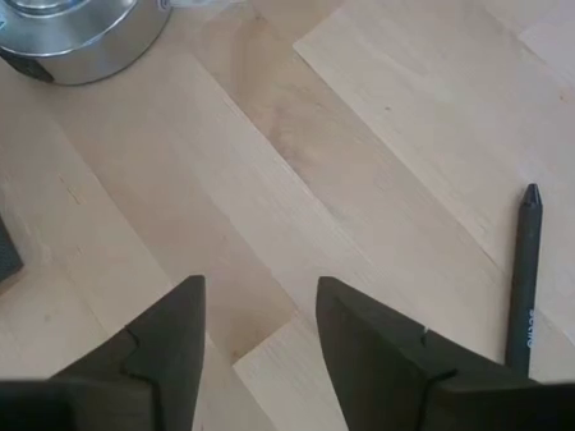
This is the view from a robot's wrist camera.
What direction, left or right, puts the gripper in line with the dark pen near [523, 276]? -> right
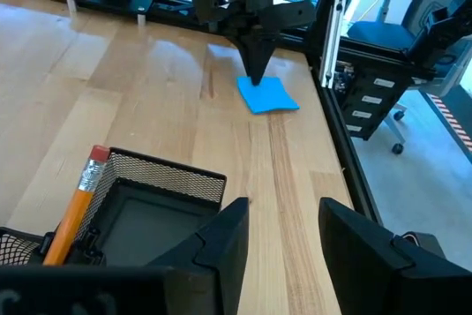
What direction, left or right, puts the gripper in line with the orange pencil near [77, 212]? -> left
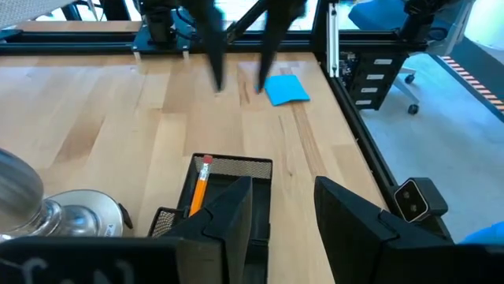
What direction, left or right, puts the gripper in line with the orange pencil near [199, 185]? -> left
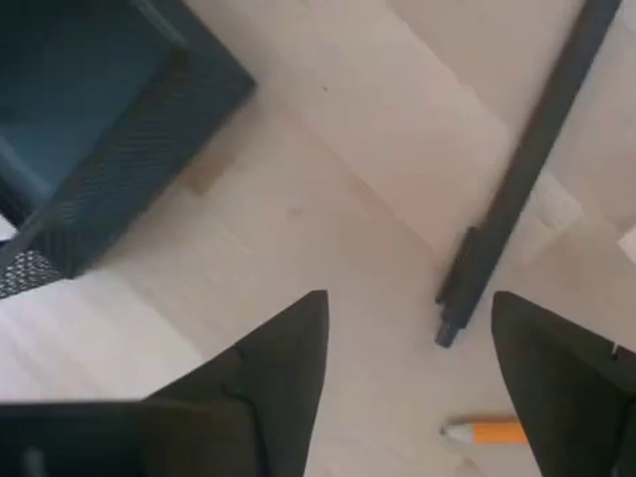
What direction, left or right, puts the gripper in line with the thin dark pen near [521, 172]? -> right
